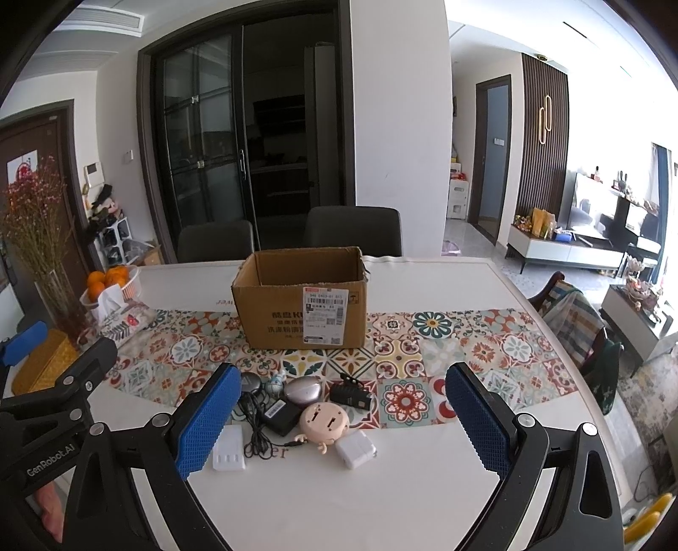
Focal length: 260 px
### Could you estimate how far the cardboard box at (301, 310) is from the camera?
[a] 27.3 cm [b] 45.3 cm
b

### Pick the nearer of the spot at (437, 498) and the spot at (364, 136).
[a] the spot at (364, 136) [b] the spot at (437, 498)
b

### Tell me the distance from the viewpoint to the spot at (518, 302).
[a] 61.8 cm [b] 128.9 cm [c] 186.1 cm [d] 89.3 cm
a

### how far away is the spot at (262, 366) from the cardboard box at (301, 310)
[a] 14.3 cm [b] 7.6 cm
a

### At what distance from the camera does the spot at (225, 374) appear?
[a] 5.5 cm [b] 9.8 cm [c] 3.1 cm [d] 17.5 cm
b

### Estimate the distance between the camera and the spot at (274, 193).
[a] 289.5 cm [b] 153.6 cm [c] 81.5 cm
a

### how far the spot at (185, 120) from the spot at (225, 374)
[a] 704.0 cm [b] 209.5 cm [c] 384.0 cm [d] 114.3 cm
b

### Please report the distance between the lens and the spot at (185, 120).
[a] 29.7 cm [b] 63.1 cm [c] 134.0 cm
c

